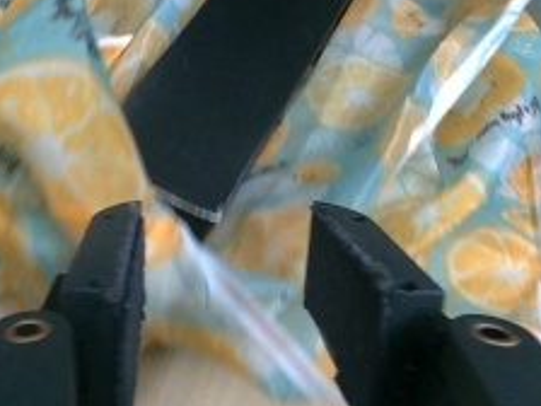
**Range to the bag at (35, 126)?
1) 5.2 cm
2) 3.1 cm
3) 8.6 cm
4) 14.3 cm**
4

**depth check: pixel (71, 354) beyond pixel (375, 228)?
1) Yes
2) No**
2

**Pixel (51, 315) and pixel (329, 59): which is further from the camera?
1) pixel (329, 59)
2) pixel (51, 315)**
1

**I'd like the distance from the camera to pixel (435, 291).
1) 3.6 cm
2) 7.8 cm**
2

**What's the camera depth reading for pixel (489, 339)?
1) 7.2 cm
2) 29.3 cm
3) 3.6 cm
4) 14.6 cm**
1

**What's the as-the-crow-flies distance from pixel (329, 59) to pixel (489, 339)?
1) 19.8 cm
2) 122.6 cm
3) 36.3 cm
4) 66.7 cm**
1

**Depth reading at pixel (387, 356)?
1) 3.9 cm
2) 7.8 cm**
2

